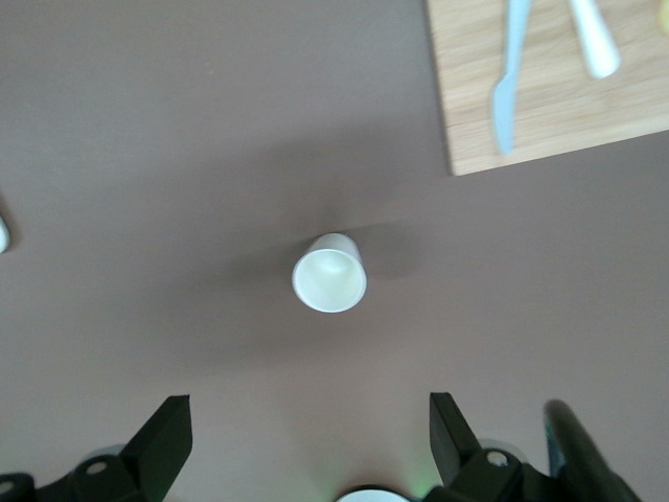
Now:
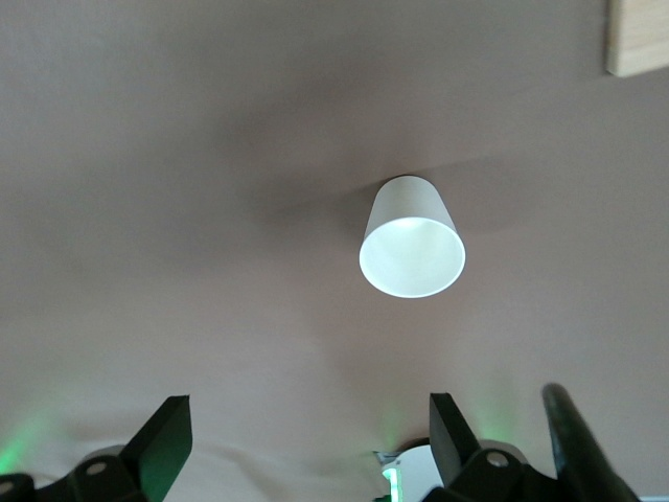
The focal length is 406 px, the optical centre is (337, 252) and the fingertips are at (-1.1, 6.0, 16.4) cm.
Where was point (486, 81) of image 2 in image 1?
[380, 171]
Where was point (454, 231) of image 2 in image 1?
[360, 265]
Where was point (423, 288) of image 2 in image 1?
[341, 306]
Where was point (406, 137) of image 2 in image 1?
[332, 206]
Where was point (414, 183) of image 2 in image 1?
[337, 236]
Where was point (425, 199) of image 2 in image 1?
[343, 245]
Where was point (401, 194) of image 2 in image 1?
[326, 241]
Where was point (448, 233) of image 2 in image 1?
[357, 267]
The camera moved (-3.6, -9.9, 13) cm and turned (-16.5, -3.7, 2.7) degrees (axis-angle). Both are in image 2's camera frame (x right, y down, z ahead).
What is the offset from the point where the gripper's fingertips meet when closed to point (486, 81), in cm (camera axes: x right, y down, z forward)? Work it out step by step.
Same point in image 1: (380, 171)
Lens distortion: small
With the camera's turn undone = (380, 171) rotated by (16.5, 3.7, -2.7) degrees = (406, 34)
Shift in x = 406 - 486 = -80 px
Pixels from centre = 406 - 337 = 69 px
Depth = (focal length * move right - pixels from centre * move ahead) / shift = (406 * (-3.6) - 69 * 13) / (-80) = (-1461.6 - 897) / (-80) = -2358.6 / (-80) = 29.5 cm
Right of the camera ≈ 11.0 cm
Down from the camera ≈ -12.6 cm
Offset = (right, down, depth) - fingertips = (11.0, -12.6, 29.5) - (-1.1, 6.0, 16.4) = (12.1, -18.6, 13.1) cm
Between the fingers? no
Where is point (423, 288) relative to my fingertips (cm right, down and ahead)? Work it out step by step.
Same point in image 1: (341, 306)
Lens distortion: small
With the camera's turn undone = (341, 306) rotated by (16.5, 3.7, -2.7) degrees = (367, 187)
Shift in y = 187 - 288 = -101 px
Pixels from centre = 187 - 252 = -65 px
Depth = (focal length * move down - pixels from centre * move ahead) / shift = (406 * (-9.9) - (-65) * 13) / (-101) = (-4019.4 - (-845)) / (-101) = -3174.4 / (-101) = 31.4 cm
Right of the camera = (x - centre x) * depth / focal length = (423 - 337) * 31.4 / 406 = 6.7 cm
Down from the camera = (y - centre y) * depth / focal length = (288 - 252) * 31.4 / 406 = 2.8 cm
Offset = (right, down, depth) - fingertips = (6.7, 2.8, 31.4) - (-1.1, 6.0, 16.4) = (7.8, -3.2, 15.0) cm
Between the fingers? no
